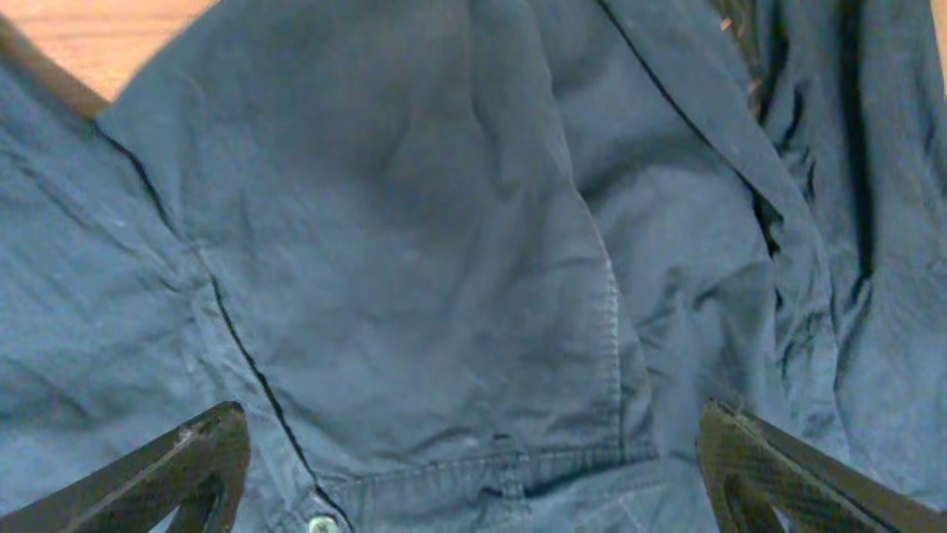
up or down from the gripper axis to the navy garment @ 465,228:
down
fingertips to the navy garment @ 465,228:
21.6 cm
